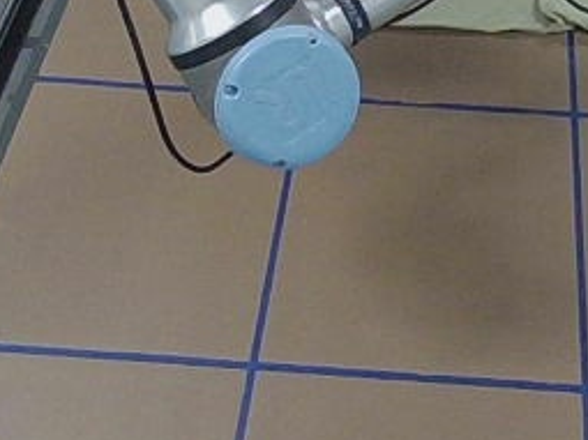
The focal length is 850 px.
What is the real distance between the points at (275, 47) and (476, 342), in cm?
54.7
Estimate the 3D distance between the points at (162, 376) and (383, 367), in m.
0.26
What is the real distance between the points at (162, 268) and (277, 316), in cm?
16.7
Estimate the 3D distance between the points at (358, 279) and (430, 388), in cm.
16.6
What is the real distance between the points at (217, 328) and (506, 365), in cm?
35.7
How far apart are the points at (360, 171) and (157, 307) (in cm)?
31.8
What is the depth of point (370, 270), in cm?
109.7
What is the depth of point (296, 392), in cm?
100.7
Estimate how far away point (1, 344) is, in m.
1.04
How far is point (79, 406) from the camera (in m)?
1.00
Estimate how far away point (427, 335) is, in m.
1.05
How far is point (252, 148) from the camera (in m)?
0.66
